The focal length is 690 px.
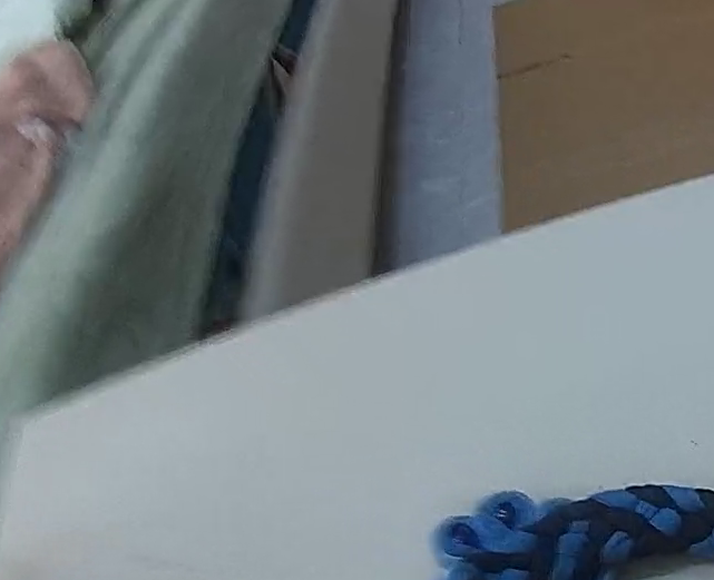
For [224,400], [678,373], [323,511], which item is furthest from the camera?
[224,400]

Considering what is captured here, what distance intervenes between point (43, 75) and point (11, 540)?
17.41 inches

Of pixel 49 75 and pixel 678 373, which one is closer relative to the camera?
pixel 678 373

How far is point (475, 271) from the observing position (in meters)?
0.20

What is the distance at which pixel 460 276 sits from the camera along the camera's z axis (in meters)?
0.20

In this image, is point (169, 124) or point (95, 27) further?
point (95, 27)

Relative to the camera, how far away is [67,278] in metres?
0.41

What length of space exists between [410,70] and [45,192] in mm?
837

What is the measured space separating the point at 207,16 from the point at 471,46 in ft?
2.11

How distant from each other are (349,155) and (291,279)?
0.830 ft

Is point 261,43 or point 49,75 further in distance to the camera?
point 261,43

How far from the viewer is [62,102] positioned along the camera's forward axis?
0.55m

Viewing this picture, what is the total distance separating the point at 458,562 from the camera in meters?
0.13

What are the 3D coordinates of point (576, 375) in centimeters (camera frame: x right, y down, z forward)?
(5.4, 2.1, 16.4)

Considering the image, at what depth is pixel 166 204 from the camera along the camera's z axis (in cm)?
49.5

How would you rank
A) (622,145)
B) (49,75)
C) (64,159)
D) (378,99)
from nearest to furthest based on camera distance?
1. (64,159)
2. (49,75)
3. (622,145)
4. (378,99)

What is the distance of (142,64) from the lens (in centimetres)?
57.5

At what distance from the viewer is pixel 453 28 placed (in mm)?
1221

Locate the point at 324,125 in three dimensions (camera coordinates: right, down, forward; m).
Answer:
(-0.041, -0.188, 0.771)

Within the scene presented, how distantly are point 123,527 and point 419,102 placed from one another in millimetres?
990

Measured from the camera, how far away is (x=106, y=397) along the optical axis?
0.28 m

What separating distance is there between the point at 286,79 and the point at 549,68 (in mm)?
453

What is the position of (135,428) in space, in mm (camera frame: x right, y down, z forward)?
(-88, 50, 256)
